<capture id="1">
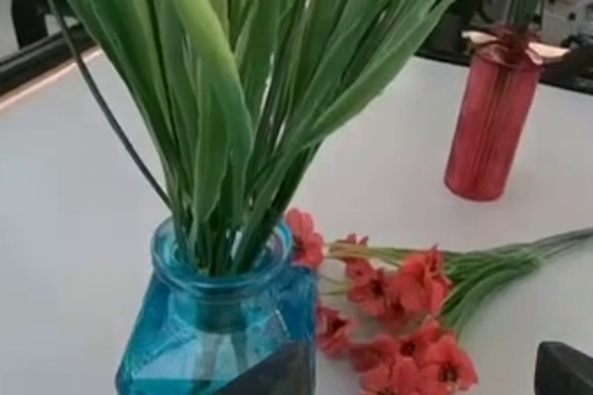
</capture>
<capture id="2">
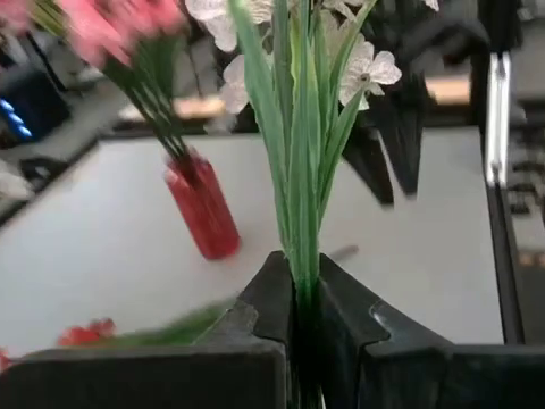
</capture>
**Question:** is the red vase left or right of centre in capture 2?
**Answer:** left

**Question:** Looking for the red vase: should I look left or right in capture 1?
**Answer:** right

